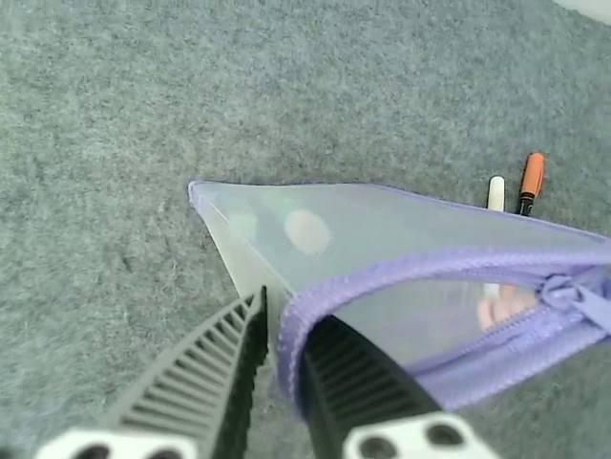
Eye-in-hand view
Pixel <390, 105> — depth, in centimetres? Depth: 36.2 centimetres.
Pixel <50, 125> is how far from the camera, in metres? Approximately 0.277 metres.
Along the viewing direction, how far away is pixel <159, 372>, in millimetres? The depth is 95 millimetres.
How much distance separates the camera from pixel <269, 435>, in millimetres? That's 281 millimetres.
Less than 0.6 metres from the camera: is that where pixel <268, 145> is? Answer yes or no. yes
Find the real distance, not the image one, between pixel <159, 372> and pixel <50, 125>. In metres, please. It comes to 0.245 metres.
